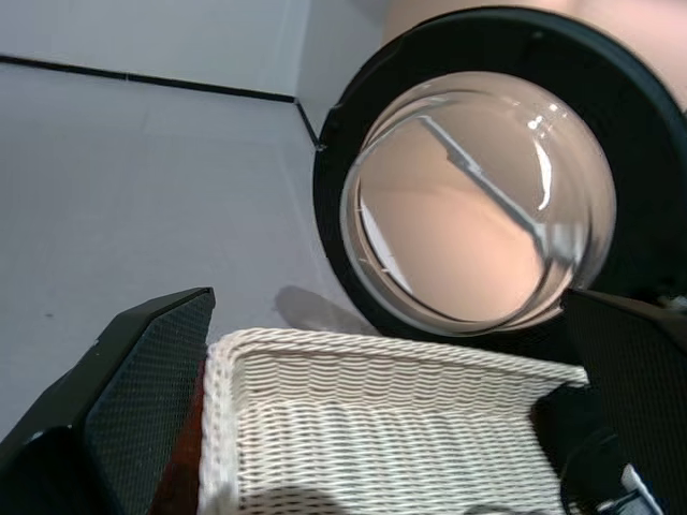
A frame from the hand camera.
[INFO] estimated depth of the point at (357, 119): 52cm
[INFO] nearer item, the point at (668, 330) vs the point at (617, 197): The point at (668, 330)
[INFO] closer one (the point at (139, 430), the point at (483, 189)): The point at (139, 430)
